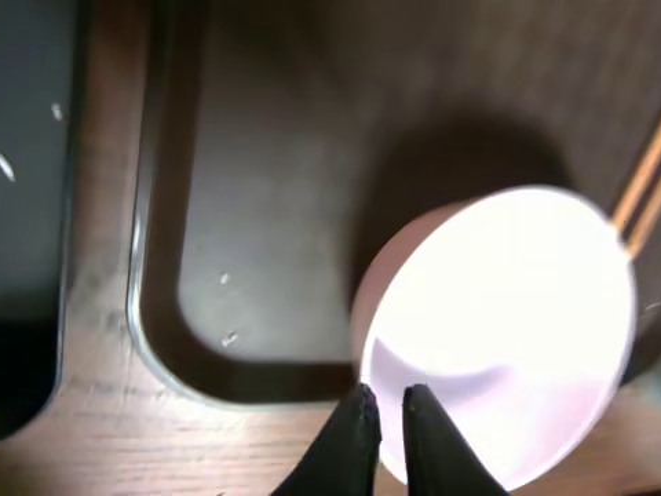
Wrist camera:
Prompt: My fingers vs the white bowl at column 506, row 331: how far apart, left to right?
(A) right by 6 centimetres
(B) left by 6 centimetres
Response: A

Prompt: From the tips of the fingers, how far forward along the approach axis is the white bowl at column 506, row 331?
(A) 11 centimetres
(B) 5 centimetres
Response: A

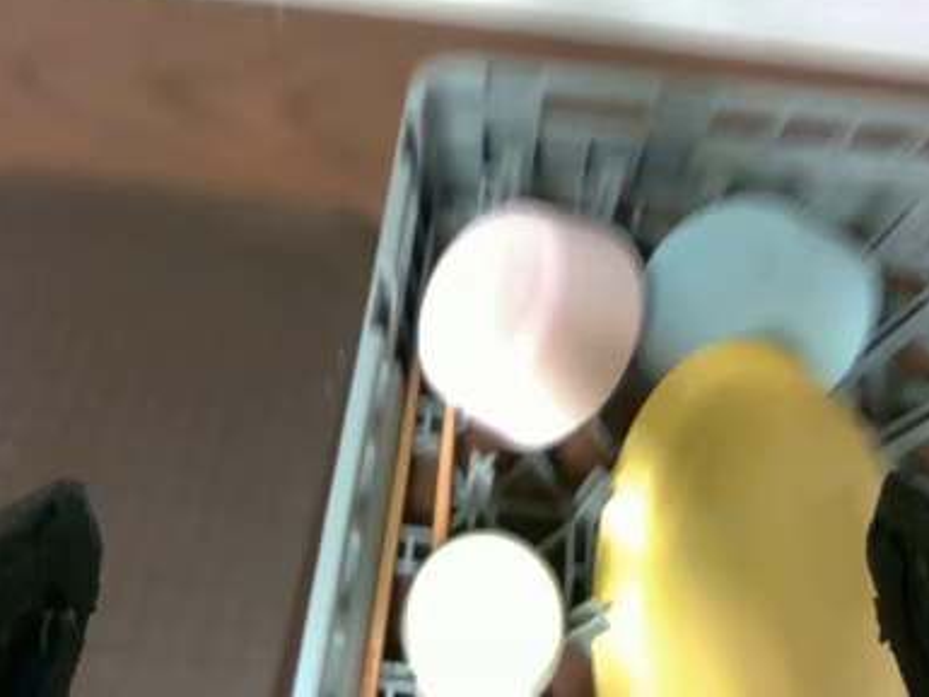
Prompt: My fingers vs the large brown serving tray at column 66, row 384: how far apart, left to right?
(A) right by 23 centimetres
(B) left by 23 centimetres
Response: B

Prompt: From the tips of the fingers, how far forward along the approach axis is the grey rack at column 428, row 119?
(A) 14 centimetres
(B) 22 centimetres
(C) 35 centimetres
(D) 9 centimetres
Response: C

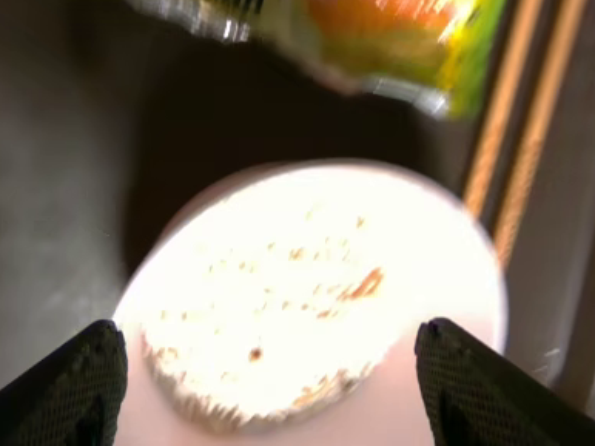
Prompt: My fingers vs the chopsticks at column 541, row 76: how far apart, left to right?
(A) right by 11 centimetres
(B) left by 11 centimetres
Response: A

Prompt: From the tips of the fingers, how far forward along the approach axis is the chopsticks at column 541, row 76?
(A) 12 centimetres
(B) 6 centimetres
Response: A

